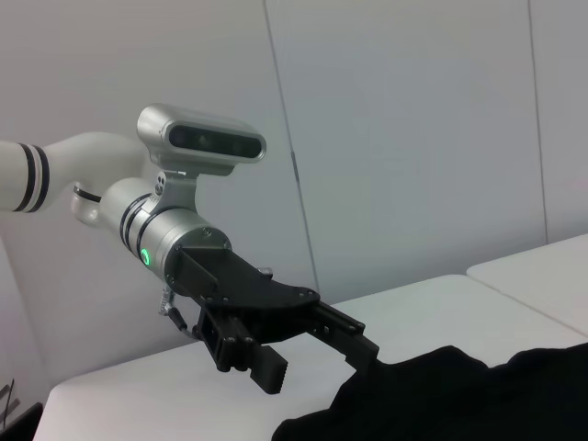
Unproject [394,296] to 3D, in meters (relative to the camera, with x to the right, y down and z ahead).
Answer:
(0.136, 0.106, 0.797)

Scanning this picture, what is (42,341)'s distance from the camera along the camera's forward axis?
78.7 centimetres

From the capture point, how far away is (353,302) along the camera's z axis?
804mm

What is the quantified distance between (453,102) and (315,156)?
0.740 feet

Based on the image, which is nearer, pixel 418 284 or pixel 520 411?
pixel 520 411

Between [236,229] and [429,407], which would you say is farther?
[236,229]

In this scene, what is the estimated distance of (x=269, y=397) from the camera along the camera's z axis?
1.946ft

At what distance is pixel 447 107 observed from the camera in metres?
0.845

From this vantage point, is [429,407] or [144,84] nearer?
[429,407]

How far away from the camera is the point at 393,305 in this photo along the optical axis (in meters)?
0.769

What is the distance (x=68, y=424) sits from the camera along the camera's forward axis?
61.6 cm

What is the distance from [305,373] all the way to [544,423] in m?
0.254

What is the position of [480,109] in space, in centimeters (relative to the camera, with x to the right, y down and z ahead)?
(27.6, -17.2, 85.6)

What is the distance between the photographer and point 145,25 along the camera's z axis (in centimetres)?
73.5

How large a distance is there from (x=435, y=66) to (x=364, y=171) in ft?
0.605

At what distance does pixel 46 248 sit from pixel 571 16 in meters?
0.831

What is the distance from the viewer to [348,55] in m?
0.797

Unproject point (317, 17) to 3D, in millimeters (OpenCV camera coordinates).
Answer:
(25, -283, 776)

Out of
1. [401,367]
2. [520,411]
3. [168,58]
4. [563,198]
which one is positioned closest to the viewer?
[520,411]

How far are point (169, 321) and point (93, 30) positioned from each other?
0.413 meters

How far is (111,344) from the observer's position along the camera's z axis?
812mm

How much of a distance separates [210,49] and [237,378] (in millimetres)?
434

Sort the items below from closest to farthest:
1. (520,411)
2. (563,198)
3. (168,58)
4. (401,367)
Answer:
(520,411) → (401,367) → (168,58) → (563,198)
